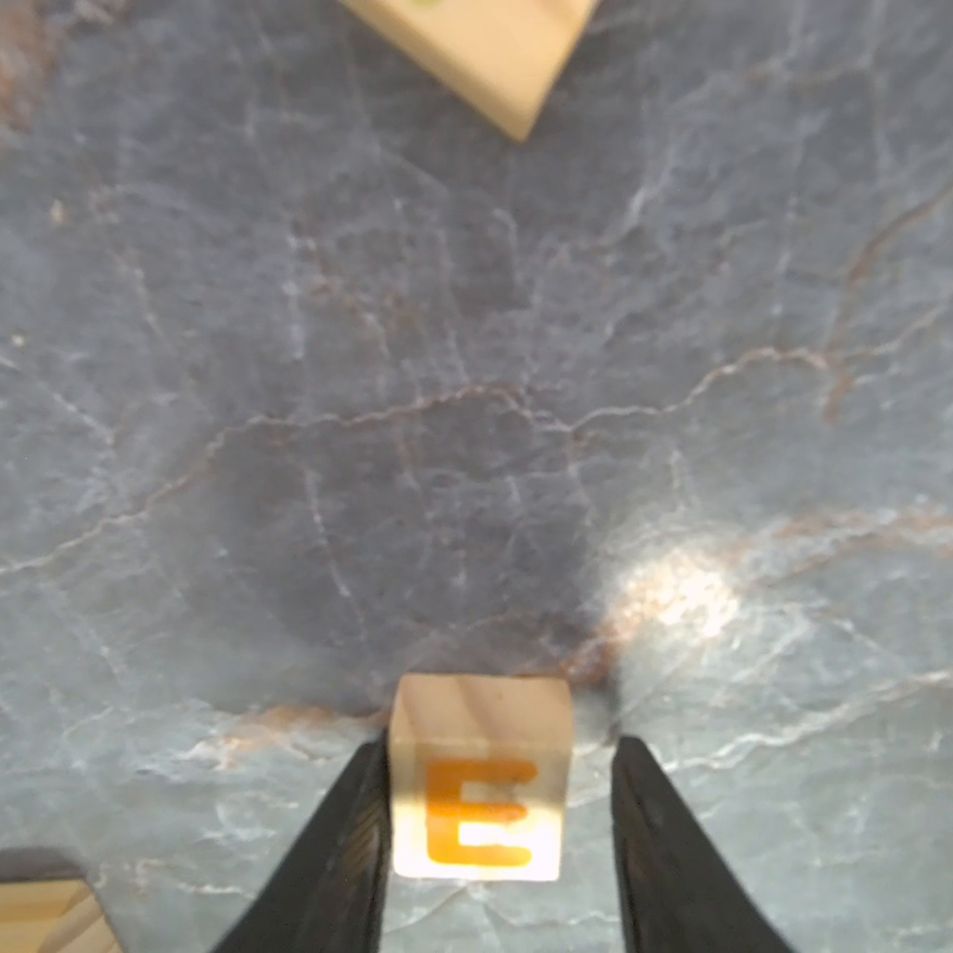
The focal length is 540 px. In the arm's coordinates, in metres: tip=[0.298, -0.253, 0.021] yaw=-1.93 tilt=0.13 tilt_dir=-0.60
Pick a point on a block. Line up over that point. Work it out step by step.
Block: at (479, 736)
Going straight down, the gripper lands at: (486, 771)
Error right in the picture ≈ -0.001 m
Error up in the picture ≈ 0.012 m
Picture right, in the arm's axes = (cos(yaw), sin(yaw)) = (cos(-1.93), sin(-1.93)) = (-0.352, -0.936)
Picture up, in the arm's axes = (-sin(yaw), cos(yaw)) = (0.936, -0.352)
Move = error right * picture right + error up * picture up = -0.001 * (-0.352, -0.936) + 0.012 * (0.936, -0.352) = (0.012, -0.003) m
New position = tip + move = (0.298, -0.253) + (0.012, -0.003) = (0.310, -0.256) m
Distance to move = sqrt(0.012^2 + (-0.003)^2) = 0.012 m
Lined up before moving (within 0.02 m)? 0.012 < 0.02, so yes
